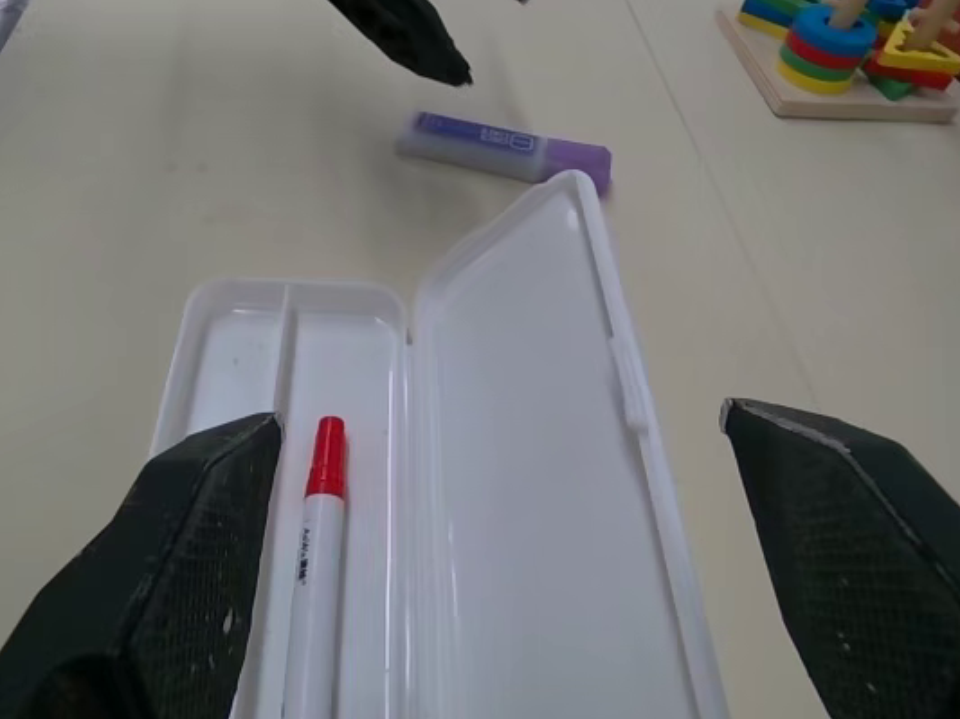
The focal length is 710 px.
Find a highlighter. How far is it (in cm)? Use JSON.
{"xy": [501, 143], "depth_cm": 36.9}
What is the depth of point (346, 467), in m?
0.257
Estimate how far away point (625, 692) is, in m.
0.159
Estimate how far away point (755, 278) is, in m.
0.354
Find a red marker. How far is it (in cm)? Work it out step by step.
Position in the image: (314, 555)
Edge pixels: (294, 601), (341, 605)
Apparent size = √((341 - 294)² + (605 - 601)²) = 47 px
Real size ≈ 1.5 cm
Distance from the camera = focal length · real size / apparent size = 710 · 1.5 / 47 = 22.7 cm
